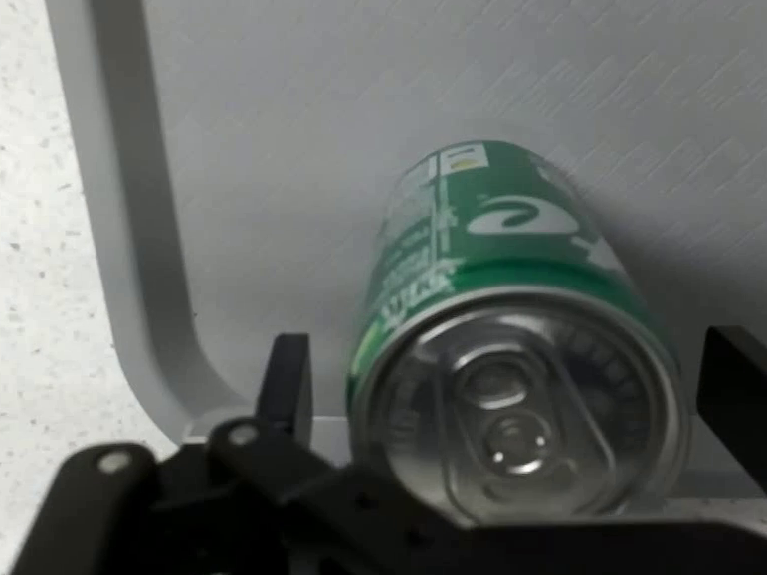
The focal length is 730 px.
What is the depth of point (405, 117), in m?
0.202
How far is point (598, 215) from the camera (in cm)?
20.8
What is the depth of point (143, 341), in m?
0.219
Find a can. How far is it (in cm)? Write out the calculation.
Position in the image: (519, 416)
Edges: (360, 336), (656, 326)
Apparent size = sqrt((656 - 360)**2 + (336 - 326)**2) = 296 px
Physical size ~ 4.7 cm
Depth = focal length * physical size / apparent size = 730 * 4.7 / 296 = 11.6 cm
